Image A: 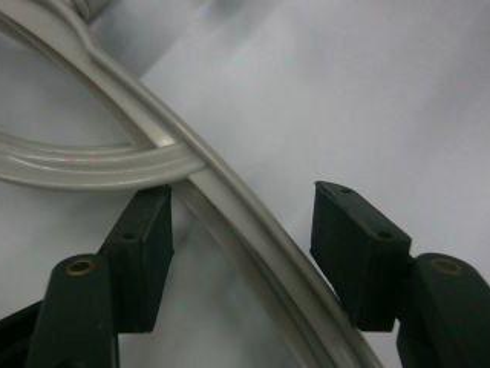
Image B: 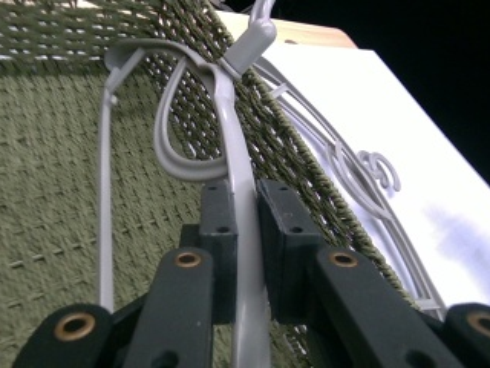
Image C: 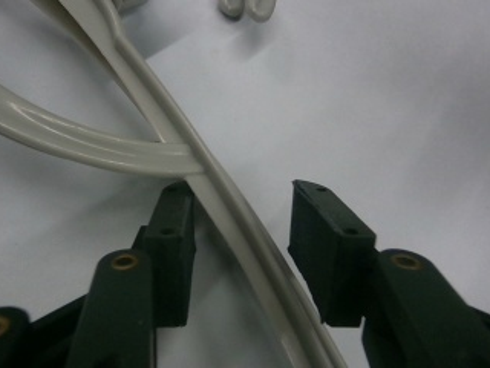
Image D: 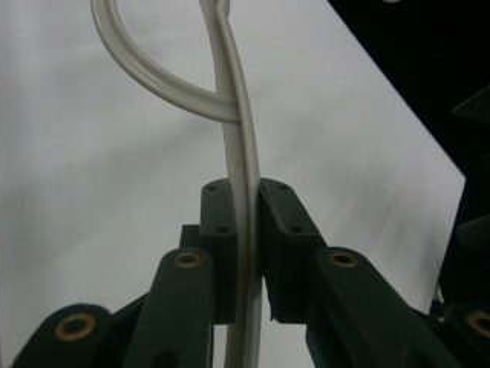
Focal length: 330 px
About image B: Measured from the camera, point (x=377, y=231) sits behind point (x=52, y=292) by 23 centimetres.
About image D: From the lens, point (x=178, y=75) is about 23 centimetres away.
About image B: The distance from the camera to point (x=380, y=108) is 64 centimetres.
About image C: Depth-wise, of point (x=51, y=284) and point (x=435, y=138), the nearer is point (x=51, y=284).
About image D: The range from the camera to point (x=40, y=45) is 17 centimetres.
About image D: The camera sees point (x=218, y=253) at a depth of 7 centimetres.
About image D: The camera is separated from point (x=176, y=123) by 21 centimetres.
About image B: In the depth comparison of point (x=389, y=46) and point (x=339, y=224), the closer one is point (x=339, y=224).
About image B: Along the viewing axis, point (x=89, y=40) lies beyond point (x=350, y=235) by 8 centimetres.
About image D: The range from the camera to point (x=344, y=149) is 32 centimetres.
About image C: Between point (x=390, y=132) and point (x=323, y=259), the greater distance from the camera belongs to point (x=390, y=132).
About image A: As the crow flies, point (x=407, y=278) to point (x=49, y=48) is 10 centimetres.
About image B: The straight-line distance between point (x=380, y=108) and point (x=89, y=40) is 52 centimetres.
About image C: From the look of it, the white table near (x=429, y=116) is 19 centimetres from the camera.
